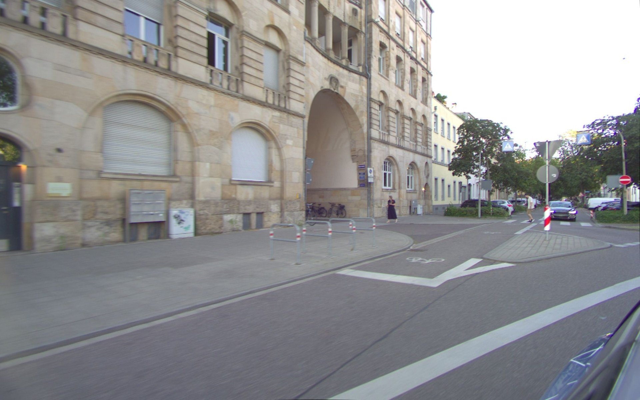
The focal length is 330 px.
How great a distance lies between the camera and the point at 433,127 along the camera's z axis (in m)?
34.0

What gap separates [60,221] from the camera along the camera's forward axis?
28.9 ft

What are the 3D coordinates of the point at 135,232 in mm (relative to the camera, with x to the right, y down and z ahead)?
(-5816, 1118, 10663)

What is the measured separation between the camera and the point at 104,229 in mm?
9790

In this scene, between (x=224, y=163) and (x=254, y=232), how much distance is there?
9.70 ft

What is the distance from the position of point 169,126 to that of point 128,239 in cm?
403

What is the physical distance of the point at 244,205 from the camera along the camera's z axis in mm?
14028

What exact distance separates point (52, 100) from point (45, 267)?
4.53m

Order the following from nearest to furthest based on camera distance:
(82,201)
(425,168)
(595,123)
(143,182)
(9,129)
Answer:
(9,129)
(82,201)
(143,182)
(595,123)
(425,168)

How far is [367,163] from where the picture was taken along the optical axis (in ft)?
75.2

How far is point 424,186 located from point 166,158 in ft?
82.0

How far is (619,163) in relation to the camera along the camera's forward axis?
918 inches

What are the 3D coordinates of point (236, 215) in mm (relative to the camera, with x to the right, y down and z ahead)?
(-3301, 758, 13737)

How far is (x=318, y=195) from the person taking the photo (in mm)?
25607

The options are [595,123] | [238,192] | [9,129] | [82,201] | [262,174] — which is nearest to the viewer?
[9,129]

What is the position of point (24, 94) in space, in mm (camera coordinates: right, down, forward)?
(-7389, -2485, 8389)

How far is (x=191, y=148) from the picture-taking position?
40.0 feet

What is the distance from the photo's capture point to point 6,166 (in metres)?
8.40

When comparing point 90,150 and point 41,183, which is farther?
point 90,150

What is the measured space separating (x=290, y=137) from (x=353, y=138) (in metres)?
8.08

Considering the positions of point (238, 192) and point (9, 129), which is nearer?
point (9, 129)

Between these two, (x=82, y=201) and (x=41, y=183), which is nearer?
(x=41, y=183)

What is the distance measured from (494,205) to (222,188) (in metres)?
25.6
